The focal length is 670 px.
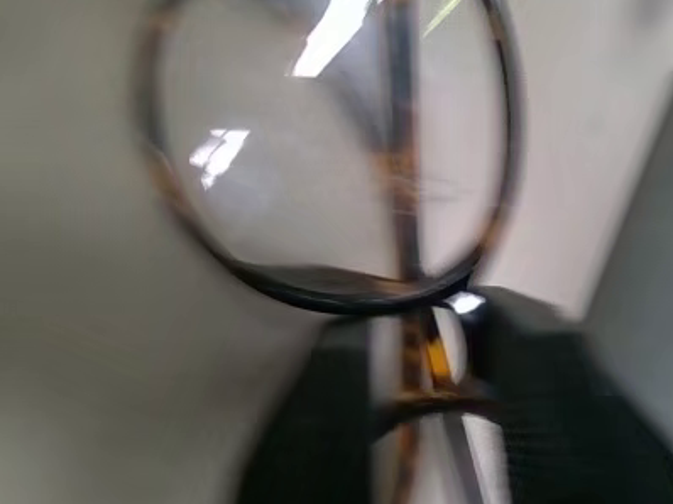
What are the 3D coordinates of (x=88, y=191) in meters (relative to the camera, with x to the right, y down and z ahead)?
(-0.028, -0.007, 0.078)

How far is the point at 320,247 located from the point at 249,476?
4.3 cm

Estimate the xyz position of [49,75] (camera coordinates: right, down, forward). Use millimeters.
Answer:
(-31, -19, 75)

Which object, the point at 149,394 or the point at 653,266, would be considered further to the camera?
the point at 653,266

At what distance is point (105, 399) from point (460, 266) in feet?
0.22

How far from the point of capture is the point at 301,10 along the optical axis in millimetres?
94

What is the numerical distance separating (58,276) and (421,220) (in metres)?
0.06

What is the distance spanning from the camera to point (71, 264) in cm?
7.7

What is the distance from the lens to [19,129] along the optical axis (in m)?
0.07

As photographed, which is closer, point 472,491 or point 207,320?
point 207,320

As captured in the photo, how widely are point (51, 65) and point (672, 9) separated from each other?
0.18 meters

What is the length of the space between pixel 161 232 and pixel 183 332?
0.52 inches

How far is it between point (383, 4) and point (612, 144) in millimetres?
93

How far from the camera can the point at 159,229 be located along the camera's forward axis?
0.09 metres

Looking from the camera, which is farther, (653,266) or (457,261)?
(653,266)

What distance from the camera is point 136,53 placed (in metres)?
0.08

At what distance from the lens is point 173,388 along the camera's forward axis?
0.09 m

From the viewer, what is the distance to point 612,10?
16.7cm

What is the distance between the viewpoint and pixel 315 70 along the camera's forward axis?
98mm

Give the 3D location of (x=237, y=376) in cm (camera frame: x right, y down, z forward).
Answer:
(-1.3, 1.7, 9.1)

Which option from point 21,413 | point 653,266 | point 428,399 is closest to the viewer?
point 21,413

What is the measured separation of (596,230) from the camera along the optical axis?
0.17 metres

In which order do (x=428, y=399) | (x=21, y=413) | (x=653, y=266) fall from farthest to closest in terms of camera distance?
(x=653, y=266), (x=428, y=399), (x=21, y=413)
